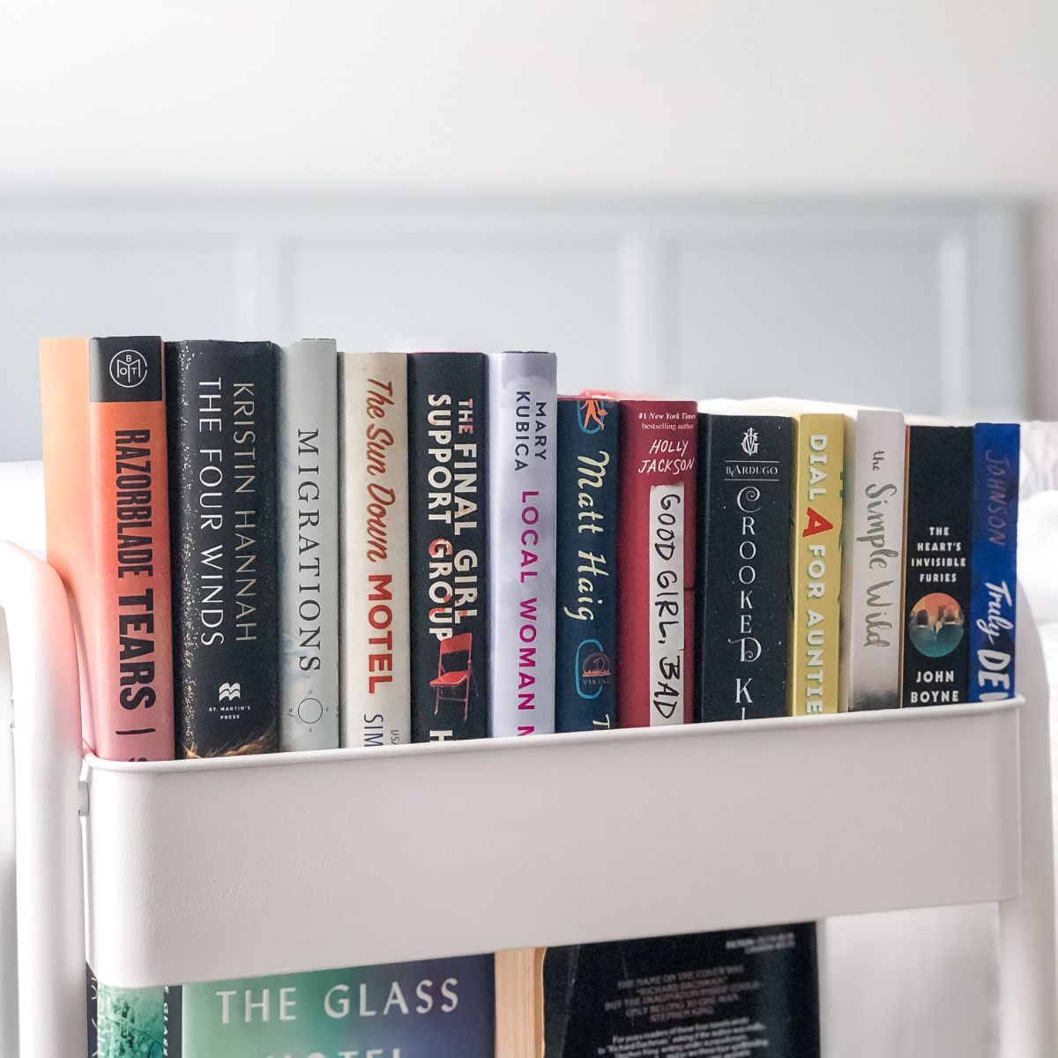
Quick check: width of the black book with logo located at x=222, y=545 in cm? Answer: Approx. 3.9 cm.
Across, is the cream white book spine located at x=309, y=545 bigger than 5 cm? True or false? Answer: False.
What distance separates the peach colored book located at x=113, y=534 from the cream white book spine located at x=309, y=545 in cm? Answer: Approx. 7.8 cm.
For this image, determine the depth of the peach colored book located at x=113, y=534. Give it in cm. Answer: Approx. 73.1 cm.
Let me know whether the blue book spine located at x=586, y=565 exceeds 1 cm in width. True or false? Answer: True.
